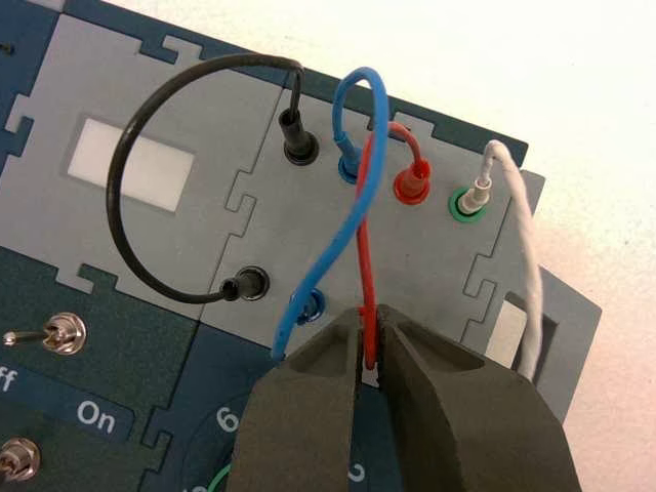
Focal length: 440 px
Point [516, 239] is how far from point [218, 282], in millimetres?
117 mm

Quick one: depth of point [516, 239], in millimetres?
166 mm

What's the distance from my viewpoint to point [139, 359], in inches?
6.9 in

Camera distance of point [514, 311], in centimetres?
24.7 cm

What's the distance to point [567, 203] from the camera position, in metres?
0.247 m

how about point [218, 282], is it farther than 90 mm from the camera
Yes

